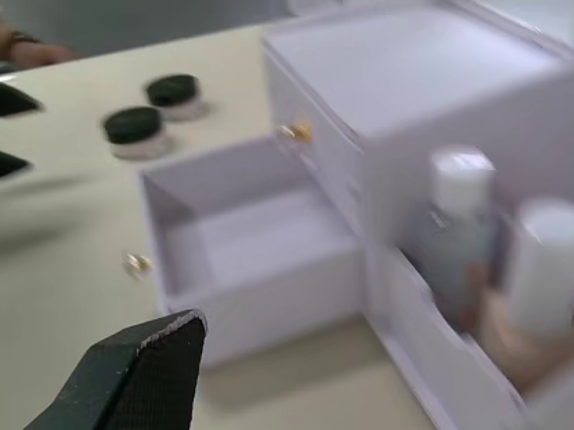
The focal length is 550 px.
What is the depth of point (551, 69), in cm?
24.8
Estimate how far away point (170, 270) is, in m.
0.354
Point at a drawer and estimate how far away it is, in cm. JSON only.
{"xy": [221, 205], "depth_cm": 39.1}
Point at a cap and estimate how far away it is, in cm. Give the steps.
Position in the image: (464, 170)
Opposite edges: (464, 147), (464, 215)
Apparent size = 215 − 147 = 68 px
Real size ≈ 2.9 cm
Depth = focal length × real size / apparent size = 550 × 2.9 / 68 = 23.5 cm
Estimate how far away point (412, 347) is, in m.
0.271
